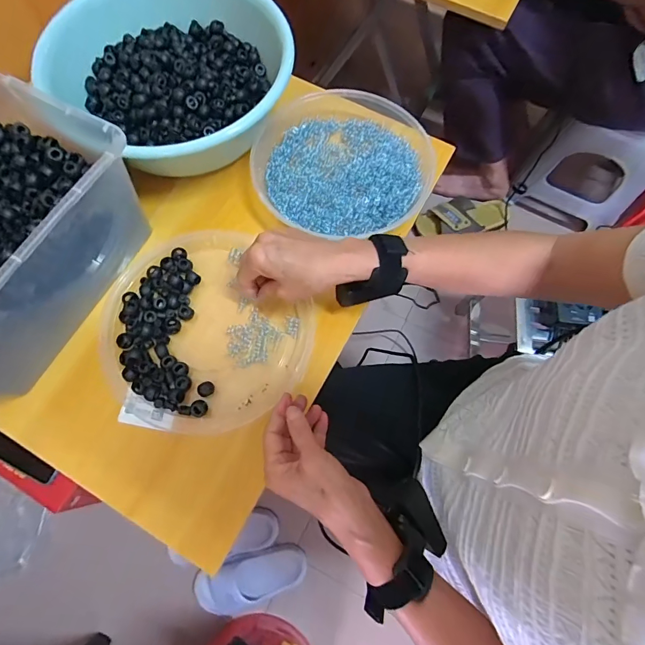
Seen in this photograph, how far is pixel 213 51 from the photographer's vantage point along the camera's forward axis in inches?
20.41

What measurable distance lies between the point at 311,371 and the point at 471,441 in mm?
180

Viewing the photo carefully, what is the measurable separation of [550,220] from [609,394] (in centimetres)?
98.5

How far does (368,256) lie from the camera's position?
1.172ft

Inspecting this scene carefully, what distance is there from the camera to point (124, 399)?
1.345 ft

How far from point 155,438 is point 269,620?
1.871ft

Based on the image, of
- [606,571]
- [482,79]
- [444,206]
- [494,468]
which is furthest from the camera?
[444,206]

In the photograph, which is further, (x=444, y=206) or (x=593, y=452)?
(x=444, y=206)

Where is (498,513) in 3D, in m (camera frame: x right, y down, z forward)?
(0.129, 0.141, 0.280)

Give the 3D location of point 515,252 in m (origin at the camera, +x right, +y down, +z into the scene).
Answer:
(0.179, -0.065, 0.353)

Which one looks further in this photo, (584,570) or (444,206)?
(444,206)

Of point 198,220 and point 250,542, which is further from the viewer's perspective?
point 250,542

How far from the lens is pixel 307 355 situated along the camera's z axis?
0.440 m

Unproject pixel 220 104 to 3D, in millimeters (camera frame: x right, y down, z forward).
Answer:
(-129, -277, 483)

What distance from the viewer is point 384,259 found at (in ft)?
1.165

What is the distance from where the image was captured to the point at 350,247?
36.6 centimetres

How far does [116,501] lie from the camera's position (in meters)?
0.378

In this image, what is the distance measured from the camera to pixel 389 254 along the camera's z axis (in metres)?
0.353

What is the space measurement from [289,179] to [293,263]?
191 mm

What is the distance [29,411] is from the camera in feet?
1.293

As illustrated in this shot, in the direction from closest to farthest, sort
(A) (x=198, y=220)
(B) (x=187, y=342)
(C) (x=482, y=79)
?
1. (B) (x=187, y=342)
2. (A) (x=198, y=220)
3. (C) (x=482, y=79)

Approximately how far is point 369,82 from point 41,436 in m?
1.118

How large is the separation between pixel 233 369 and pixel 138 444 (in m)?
0.125
